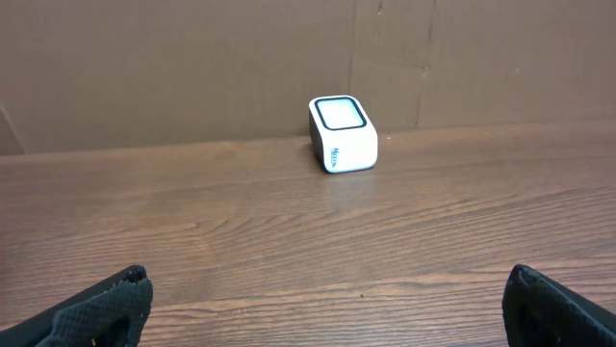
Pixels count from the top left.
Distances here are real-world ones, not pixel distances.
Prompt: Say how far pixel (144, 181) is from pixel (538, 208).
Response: 22.2 in

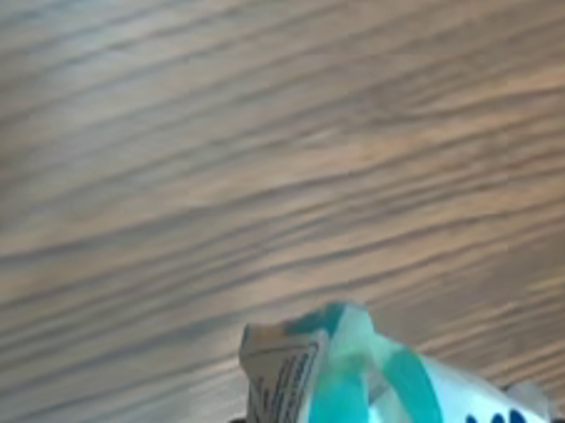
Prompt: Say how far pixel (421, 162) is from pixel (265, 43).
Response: 2.4 in

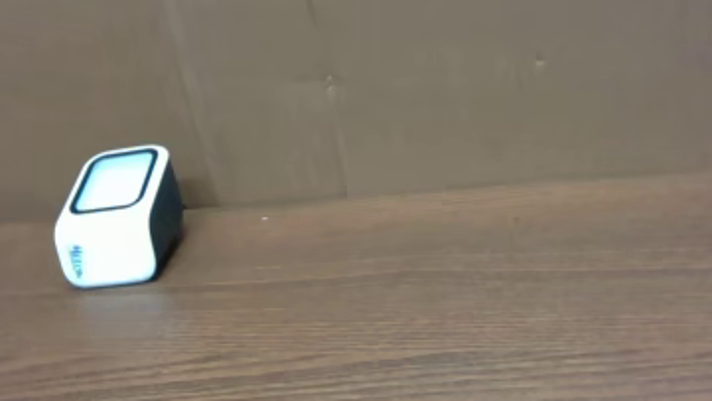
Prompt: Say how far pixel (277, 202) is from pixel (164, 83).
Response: 6.6 in

